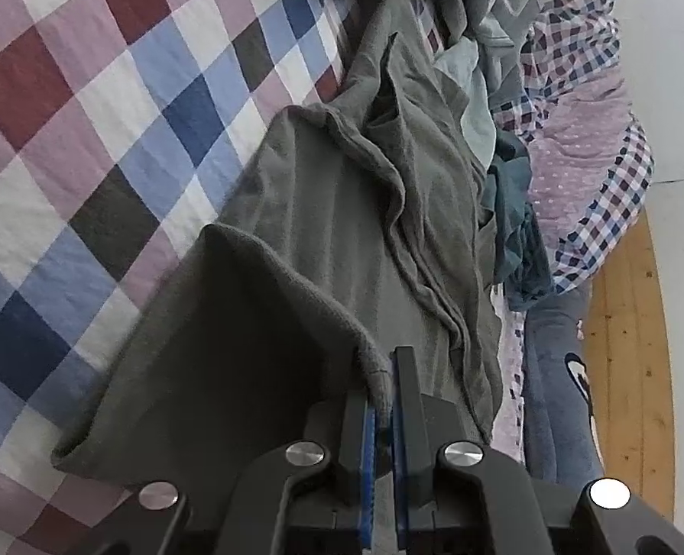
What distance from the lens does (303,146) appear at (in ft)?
0.670

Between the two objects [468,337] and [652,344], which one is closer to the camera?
[468,337]

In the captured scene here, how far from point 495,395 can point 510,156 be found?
422mm

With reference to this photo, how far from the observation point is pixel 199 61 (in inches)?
5.91

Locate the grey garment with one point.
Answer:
(266, 322)

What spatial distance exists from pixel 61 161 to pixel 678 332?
1.537 m

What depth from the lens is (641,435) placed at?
1024 millimetres

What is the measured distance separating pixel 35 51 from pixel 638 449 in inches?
53.46

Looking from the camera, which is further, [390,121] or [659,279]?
[659,279]

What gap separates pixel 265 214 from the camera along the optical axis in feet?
0.588

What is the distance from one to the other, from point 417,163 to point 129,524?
251 mm

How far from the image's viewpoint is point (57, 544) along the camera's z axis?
0.400ft

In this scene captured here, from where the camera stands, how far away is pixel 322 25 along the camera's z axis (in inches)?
8.93

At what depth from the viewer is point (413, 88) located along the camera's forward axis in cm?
29.5

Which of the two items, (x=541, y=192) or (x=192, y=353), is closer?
(x=192, y=353)

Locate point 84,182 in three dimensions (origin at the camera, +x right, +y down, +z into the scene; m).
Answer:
(-0.074, -0.025, 0.118)

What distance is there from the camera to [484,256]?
0.562 metres

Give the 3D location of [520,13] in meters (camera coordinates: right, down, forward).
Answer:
(0.265, -0.397, 0.592)
